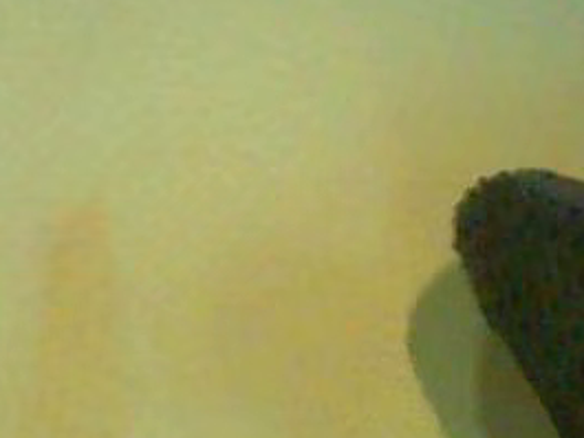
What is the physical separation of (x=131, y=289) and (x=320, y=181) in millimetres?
35

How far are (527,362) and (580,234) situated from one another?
1.7 centimetres

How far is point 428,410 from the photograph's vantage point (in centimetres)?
11.6

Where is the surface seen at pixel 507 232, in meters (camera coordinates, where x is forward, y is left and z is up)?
(0.101, -0.022, -0.001)

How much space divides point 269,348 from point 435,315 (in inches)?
0.97

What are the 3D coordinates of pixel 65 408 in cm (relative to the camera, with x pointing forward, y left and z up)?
(13.7, 3.5, -2.9)

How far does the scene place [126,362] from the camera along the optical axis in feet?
0.45

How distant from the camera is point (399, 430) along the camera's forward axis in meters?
0.12

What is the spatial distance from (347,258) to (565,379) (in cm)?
4.1

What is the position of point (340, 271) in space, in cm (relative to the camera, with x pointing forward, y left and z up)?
(12.7, -0.6, -0.7)

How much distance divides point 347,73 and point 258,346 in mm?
42

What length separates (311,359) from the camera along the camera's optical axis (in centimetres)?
12.6

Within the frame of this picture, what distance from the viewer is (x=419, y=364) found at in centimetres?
11.8

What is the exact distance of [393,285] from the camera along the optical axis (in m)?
0.12

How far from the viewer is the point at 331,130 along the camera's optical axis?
0.13 meters

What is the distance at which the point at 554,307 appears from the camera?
0.09 metres

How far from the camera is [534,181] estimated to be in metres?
0.10
